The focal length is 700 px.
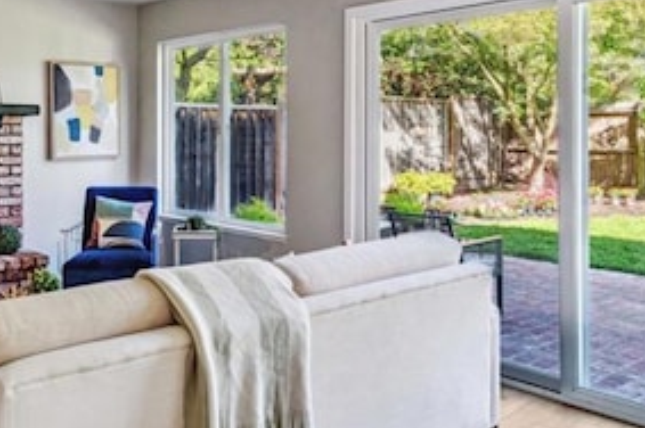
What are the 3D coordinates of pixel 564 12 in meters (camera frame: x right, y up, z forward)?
(1.14, 0.99, 3.59)

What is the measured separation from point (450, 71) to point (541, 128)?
0.64m

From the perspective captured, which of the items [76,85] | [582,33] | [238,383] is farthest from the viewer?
[76,85]

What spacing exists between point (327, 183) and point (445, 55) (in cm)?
109

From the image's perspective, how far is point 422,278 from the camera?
2.58 m

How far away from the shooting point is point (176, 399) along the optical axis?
5.86 ft

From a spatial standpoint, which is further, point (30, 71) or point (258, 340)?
point (30, 71)

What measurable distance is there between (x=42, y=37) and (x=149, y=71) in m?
1.00

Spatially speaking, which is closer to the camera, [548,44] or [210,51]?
[548,44]

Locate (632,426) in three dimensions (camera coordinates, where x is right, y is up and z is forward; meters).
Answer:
(1.30, -0.90, 3.54)

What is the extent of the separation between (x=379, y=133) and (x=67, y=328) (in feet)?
10.0

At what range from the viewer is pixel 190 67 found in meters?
5.64

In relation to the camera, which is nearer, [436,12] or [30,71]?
[436,12]

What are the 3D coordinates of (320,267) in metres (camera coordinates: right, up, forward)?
(-0.02, -0.17, 2.34)

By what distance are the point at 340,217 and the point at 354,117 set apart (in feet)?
2.10

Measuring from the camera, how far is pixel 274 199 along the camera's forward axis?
5.11 meters

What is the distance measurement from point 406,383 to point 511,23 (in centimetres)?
219

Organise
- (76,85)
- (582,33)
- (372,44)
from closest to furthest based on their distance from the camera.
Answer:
(582,33) < (372,44) < (76,85)

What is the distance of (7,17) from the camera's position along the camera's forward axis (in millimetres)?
4895

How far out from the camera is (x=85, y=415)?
63.0 inches

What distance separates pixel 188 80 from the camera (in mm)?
5679

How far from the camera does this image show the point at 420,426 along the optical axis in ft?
8.59

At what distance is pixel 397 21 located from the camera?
13.9 ft
